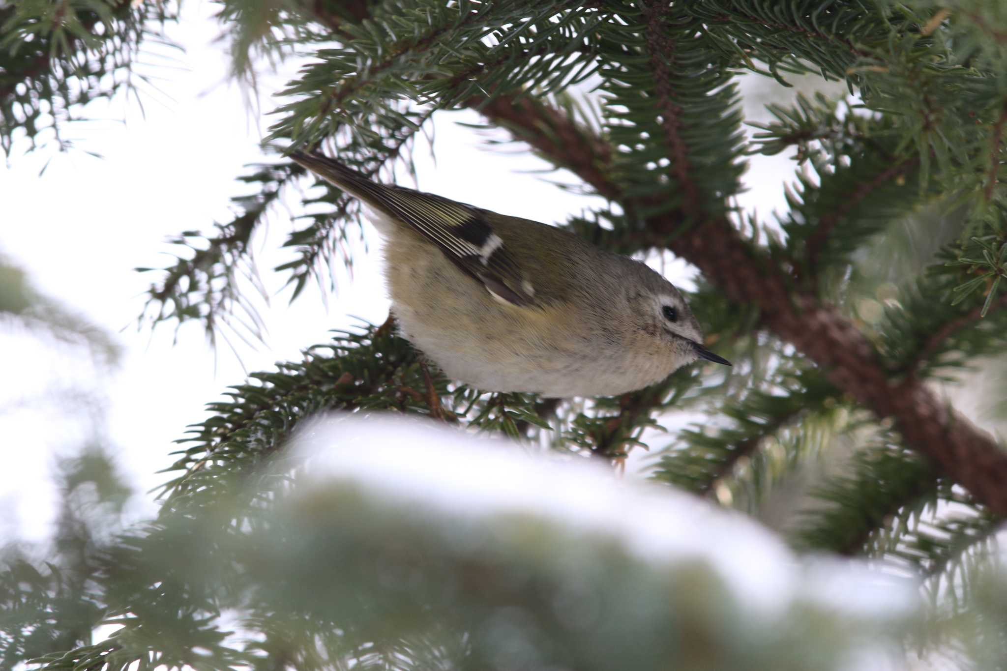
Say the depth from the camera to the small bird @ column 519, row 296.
18.7 centimeters.
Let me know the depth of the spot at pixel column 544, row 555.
11.2 centimeters.
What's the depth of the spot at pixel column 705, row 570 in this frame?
11.3 centimeters.
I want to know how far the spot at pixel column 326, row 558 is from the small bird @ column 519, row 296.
8.8 centimeters.
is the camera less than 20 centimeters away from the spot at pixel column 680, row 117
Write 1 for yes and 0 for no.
1
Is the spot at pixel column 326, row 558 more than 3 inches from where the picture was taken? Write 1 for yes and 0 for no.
1
